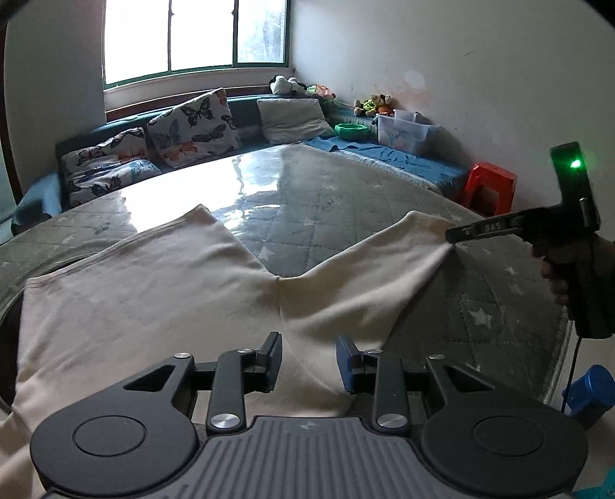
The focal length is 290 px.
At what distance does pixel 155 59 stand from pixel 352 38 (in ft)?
6.239

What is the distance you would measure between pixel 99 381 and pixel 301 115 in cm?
246.9

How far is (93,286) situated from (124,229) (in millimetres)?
129

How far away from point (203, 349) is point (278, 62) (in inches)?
138.92

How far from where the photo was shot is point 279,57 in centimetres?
261.9

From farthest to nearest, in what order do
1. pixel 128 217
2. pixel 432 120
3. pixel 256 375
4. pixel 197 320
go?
pixel 432 120 → pixel 128 217 → pixel 197 320 → pixel 256 375

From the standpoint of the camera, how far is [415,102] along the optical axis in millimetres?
1878

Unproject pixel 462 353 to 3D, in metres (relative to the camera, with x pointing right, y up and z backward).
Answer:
(0.129, -0.068, -0.200)

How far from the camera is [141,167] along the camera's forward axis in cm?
143.5

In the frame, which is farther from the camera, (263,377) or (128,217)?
(128,217)

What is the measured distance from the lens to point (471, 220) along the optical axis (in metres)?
0.406

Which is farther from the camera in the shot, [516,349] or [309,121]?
[309,121]

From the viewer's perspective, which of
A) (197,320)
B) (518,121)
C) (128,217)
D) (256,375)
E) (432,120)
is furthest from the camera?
(432,120)

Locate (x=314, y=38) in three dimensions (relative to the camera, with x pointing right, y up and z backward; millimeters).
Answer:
(108, 2501, -2263)

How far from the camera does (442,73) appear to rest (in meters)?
1.567

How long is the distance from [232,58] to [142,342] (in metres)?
3.241

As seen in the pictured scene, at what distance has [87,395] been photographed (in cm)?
15.0

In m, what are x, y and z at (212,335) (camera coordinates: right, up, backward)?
(-0.072, -0.050, -0.208)

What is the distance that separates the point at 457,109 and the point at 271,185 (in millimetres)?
1984

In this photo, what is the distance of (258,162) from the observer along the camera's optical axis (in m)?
0.582

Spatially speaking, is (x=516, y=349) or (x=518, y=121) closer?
(x=516, y=349)

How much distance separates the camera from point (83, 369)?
16.9 centimetres

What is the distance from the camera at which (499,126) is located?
1440mm
